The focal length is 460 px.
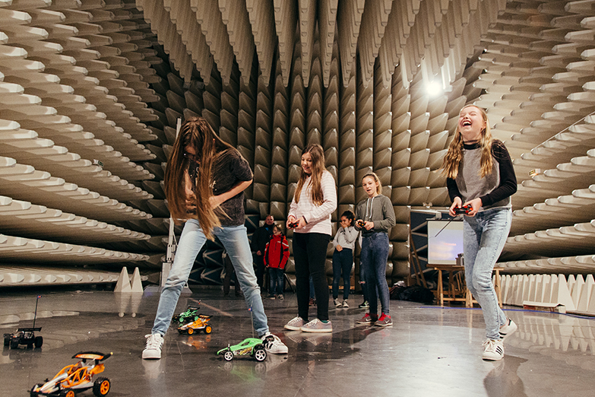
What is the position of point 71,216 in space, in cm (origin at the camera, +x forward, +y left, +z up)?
(578, 279, -22)

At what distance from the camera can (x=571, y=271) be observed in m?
5.98

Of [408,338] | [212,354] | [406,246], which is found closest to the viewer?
[212,354]

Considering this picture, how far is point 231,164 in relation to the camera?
8.16ft

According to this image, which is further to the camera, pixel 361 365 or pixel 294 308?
pixel 294 308

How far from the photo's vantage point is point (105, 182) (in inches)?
277

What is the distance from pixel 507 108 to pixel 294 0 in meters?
4.48

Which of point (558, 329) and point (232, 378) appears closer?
point (232, 378)

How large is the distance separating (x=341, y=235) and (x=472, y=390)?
193 inches

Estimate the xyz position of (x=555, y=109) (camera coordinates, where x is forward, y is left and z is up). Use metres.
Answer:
(5.50, -3.16, 1.09)

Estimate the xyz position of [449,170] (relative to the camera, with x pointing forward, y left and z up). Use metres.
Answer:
(2.80, -0.93, 0.17)

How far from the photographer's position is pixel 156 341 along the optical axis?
2314 millimetres

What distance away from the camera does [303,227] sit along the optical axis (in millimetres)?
3268

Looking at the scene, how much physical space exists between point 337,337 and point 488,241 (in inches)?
49.0

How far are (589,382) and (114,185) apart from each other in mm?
6848

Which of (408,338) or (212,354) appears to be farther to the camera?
(408,338)

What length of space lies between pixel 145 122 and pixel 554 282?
25.9ft

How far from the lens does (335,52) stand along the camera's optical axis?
992cm

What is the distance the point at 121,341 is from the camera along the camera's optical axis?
2761 mm

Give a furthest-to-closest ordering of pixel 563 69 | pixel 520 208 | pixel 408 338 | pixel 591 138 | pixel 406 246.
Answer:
pixel 406 246
pixel 520 208
pixel 563 69
pixel 591 138
pixel 408 338

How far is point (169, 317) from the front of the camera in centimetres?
244

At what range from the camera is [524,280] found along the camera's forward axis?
6808 millimetres

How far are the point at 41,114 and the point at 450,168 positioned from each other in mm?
4471
